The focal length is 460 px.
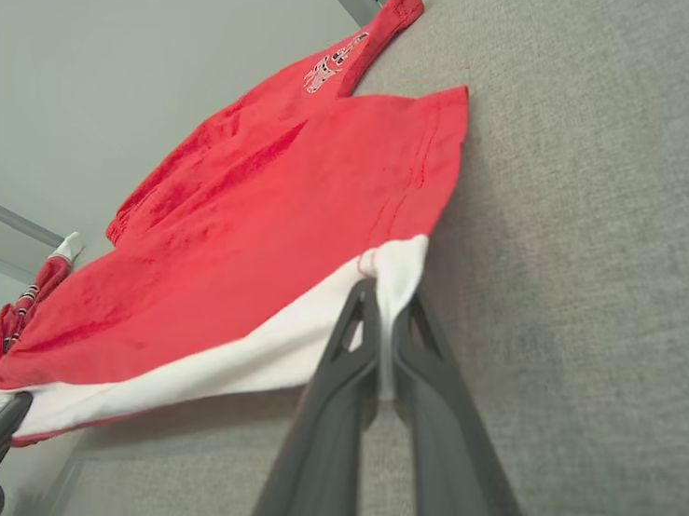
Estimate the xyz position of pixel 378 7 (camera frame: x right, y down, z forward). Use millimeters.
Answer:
(47, -353, 641)

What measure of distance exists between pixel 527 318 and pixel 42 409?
10.21 inches

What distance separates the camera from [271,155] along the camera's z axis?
0.280m

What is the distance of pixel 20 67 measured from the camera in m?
0.783

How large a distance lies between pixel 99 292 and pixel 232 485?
161mm

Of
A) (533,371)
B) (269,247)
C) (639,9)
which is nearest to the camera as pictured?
(533,371)

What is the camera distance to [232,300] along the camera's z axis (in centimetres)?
21.1

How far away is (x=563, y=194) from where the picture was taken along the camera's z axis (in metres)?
0.147

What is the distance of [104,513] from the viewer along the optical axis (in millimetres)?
243

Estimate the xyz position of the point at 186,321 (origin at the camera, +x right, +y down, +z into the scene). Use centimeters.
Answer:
(-7.6, 3.1, 22.5)

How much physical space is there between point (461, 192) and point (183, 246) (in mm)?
171

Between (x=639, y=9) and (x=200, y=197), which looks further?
(x=200, y=197)

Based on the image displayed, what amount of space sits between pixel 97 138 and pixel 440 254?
92.7cm

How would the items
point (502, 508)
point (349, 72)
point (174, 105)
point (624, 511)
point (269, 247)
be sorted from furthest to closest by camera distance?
point (174, 105), point (349, 72), point (269, 247), point (624, 511), point (502, 508)

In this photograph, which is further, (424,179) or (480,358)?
(424,179)

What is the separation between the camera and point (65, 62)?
0.765m

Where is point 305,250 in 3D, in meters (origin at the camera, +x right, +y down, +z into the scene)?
(-0.017, -0.003, 0.198)

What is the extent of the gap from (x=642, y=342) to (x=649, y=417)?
1.9cm

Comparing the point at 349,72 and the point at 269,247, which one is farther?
the point at 349,72

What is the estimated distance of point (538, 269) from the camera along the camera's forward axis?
140 mm

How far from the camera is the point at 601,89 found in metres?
0.158

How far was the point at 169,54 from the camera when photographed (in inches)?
28.80

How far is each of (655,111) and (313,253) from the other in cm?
13.1
